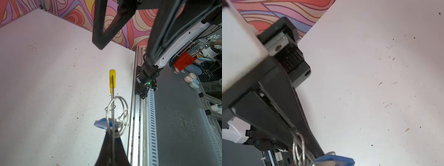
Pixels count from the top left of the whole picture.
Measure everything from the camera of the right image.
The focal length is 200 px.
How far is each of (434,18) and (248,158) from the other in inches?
24.50

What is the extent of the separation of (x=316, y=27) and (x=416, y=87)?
386 millimetres

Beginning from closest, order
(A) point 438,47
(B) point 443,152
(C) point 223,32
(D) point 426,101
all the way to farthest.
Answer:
1. (C) point 223,32
2. (B) point 443,152
3. (D) point 426,101
4. (A) point 438,47

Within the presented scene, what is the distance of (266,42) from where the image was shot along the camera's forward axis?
162 millimetres

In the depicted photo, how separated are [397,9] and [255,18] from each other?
41.8 cm

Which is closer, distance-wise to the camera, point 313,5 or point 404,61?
point 404,61

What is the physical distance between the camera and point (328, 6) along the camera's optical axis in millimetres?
746

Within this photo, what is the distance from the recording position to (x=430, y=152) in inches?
14.65

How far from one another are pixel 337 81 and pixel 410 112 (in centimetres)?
21.4

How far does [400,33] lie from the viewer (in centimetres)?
51.2

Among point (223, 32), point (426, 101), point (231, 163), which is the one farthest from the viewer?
point (231, 163)

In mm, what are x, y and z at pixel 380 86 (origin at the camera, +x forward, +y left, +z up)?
(483, -114, -9)

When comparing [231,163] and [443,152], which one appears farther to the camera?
[231,163]

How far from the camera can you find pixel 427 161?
369 mm

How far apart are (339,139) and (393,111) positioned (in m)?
0.144

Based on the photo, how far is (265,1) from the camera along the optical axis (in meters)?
0.643

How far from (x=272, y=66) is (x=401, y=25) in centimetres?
44.3

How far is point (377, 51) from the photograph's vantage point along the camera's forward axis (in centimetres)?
52.5

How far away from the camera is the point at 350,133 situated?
1.562 ft

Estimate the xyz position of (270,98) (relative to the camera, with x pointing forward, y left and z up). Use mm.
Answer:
(147, 45, -11)

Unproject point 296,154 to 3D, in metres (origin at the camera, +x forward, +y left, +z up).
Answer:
(0.154, 0.028, -0.053)

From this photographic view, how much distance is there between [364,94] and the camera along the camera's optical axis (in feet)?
1.630
